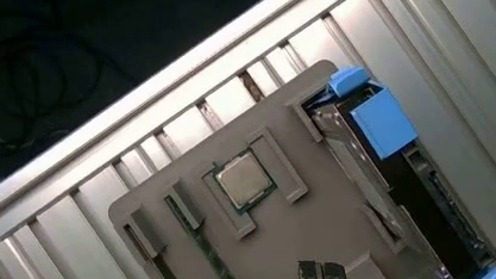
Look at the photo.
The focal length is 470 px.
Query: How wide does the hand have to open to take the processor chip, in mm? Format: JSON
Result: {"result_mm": 32}
